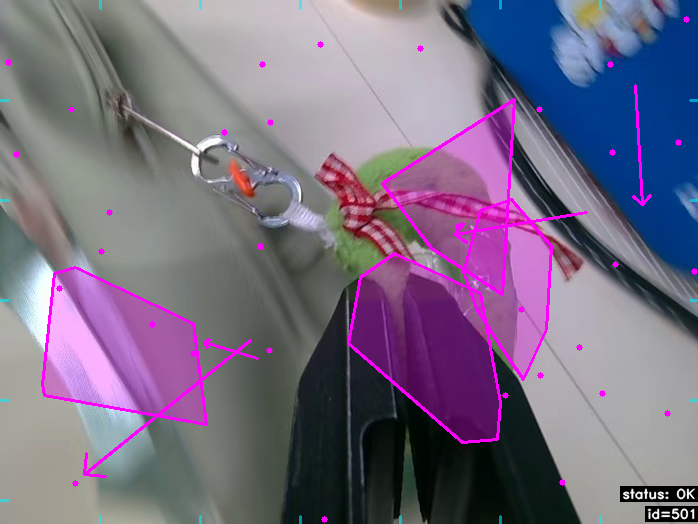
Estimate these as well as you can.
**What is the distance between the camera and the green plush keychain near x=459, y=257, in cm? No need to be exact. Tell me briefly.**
The depth of the green plush keychain near x=459, y=257 is 11cm.

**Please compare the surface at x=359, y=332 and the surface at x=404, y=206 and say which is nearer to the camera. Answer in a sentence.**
Weighing the surface at x=359, y=332 against the surface at x=404, y=206 for camera distance, the nearer is the surface at x=359, y=332.

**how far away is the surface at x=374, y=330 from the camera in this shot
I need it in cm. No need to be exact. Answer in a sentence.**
Relative to the camera, the surface at x=374, y=330 sits at a depth of 7cm.

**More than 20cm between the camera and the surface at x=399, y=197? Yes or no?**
no

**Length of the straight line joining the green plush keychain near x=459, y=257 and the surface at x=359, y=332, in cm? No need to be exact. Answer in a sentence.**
Taking depth into account, the green plush keychain near x=459, y=257 and the surface at x=359, y=332 are 5cm apart.

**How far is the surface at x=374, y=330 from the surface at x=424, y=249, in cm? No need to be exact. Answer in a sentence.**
In the real scene, the surface at x=374, y=330 and the surface at x=424, y=249 are separated by 4cm, point to point.

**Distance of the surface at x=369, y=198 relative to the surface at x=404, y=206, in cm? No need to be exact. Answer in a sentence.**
The estimated distance from the surface at x=369, y=198 to the surface at x=404, y=206 is 1cm.

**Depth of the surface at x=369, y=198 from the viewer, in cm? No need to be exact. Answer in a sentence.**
The distance between the camera and the surface at x=369, y=198 comes out to 10cm.

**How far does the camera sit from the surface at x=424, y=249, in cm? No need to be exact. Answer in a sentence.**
The distance between the lens and the surface at x=424, y=249 is 11cm.

